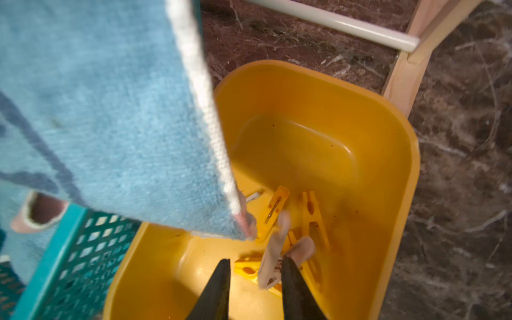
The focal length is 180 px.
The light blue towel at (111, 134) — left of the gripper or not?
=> Yes
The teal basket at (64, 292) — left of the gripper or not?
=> Yes
